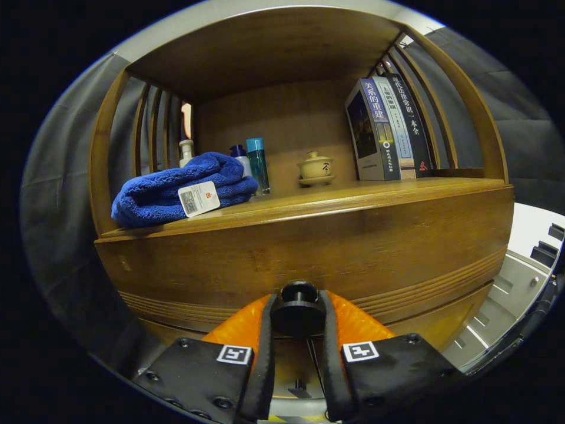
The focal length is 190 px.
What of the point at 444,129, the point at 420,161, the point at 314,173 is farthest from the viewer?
the point at 314,173

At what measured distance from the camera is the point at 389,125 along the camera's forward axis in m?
0.28

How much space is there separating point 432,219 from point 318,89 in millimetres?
539

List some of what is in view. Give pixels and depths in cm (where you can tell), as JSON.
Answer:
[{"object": "lidded tea cup", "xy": [315, 168], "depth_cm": 41.7}, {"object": "countertop", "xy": [329, 203]}, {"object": "folded blue towel", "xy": [181, 188], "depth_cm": 19.0}, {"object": "dark round knob", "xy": [298, 307]}]

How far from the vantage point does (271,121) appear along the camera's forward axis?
490 mm

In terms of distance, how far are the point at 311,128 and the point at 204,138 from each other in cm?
31.9

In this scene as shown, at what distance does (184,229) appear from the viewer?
0.15 metres

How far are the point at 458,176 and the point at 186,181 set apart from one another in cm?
39.5

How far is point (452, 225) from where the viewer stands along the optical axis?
11.9cm

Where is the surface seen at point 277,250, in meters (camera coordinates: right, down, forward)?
(-0.004, 0.033, 0.140)

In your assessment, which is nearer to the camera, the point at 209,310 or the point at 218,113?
the point at 209,310

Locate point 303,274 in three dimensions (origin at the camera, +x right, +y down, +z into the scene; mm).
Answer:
(15, 54, 140)

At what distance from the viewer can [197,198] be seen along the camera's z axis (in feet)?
0.68

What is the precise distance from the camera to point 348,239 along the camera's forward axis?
133 millimetres

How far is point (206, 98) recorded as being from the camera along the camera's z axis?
0.48 meters

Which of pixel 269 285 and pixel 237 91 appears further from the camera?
pixel 237 91

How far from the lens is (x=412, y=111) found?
267mm

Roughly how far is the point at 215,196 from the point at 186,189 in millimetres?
43
